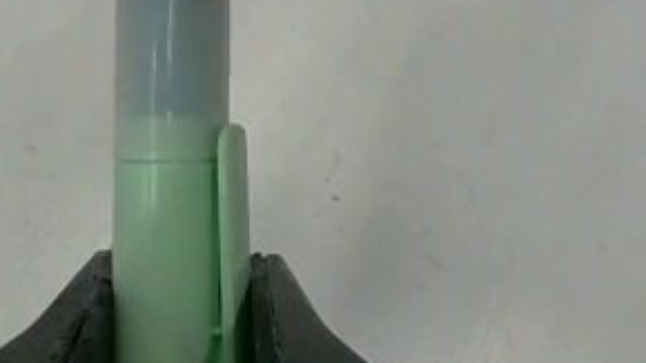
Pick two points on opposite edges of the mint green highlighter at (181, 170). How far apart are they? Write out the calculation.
Real size ~ 1.8 cm
Endpoints: (114, 170), (243, 170)
Size in the image = 243 - 114 = 129 px
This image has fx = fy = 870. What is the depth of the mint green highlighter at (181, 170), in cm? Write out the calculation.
Distance = focal length * real size / size in the image = 870 * 1.8 / 129 = 12.1 cm
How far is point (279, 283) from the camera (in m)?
0.12
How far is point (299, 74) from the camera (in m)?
0.39
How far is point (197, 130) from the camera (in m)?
0.12
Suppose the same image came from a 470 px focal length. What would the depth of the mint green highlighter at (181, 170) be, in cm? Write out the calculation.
Distance = focal length * real size / size in the image = 470 * 1.8 / 129 = 6.6 cm
